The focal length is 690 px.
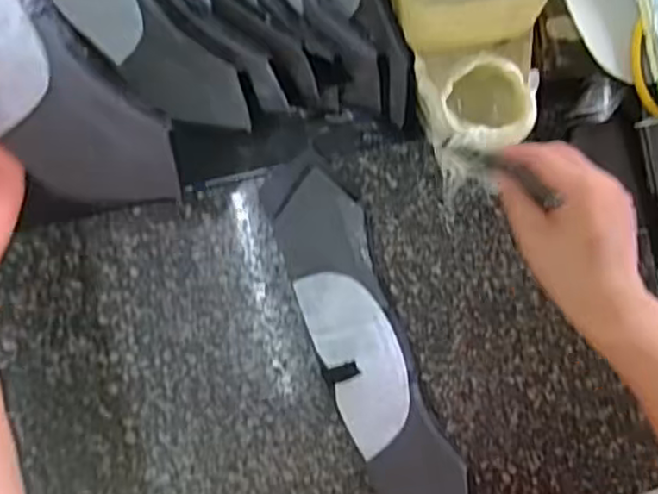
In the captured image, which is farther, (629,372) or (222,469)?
(222,469)

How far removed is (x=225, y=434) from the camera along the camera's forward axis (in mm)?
562

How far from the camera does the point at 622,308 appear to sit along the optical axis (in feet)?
1.226

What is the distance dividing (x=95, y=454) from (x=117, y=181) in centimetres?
24.2

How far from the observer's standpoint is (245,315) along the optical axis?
56.1 cm

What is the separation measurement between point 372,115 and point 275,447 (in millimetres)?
278

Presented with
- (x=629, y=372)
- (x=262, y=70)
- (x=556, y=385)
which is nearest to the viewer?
(x=629, y=372)

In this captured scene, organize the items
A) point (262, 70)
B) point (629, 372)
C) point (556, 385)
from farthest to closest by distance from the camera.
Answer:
point (556, 385)
point (262, 70)
point (629, 372)

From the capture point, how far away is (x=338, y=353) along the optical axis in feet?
1.733

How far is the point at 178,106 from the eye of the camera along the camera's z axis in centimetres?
51.8

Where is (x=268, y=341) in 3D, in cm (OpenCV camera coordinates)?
(-4.5, 7.5, 56.2)

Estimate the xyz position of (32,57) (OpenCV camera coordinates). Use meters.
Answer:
(-0.143, -0.094, 0.366)

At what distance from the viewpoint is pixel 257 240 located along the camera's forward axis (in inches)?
22.07

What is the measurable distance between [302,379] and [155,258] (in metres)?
0.148

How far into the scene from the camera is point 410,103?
54.6 cm

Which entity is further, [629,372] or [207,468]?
[207,468]

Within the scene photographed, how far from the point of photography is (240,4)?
1.562 ft

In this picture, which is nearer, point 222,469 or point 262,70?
point 262,70

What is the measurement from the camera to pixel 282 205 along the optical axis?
558 mm

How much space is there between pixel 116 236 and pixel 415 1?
0.288 metres

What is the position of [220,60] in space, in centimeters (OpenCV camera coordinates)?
(-7.3, -13.0, 49.3)

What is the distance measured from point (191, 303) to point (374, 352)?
0.148 m

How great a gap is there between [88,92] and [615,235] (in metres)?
0.302
